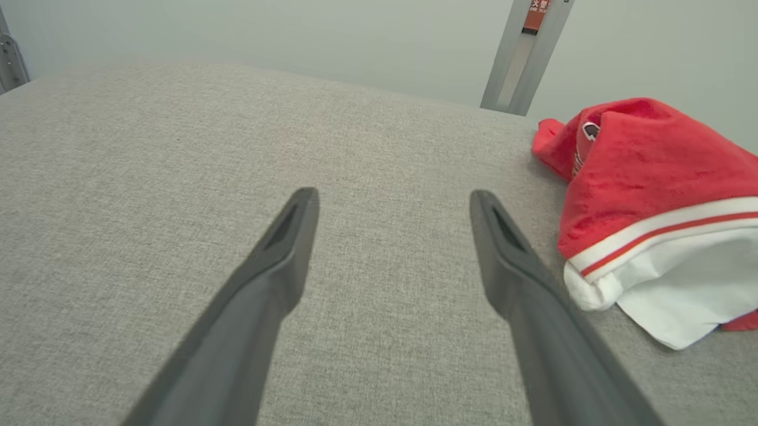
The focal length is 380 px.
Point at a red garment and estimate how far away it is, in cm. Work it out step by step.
Position in the image: (670, 200)
Edge pixels: (617, 305), (712, 129)
Apparent span = sqrt((712 - 617)^2 + (305 - 129)^2) = 200 px
True span ≈ 11.7 cm
Distance = focal length * true span / apparent span = 380 * 11.7 / 200 = 22.2 cm
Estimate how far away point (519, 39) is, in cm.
69.2
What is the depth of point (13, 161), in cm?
25.2
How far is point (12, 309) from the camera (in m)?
0.173
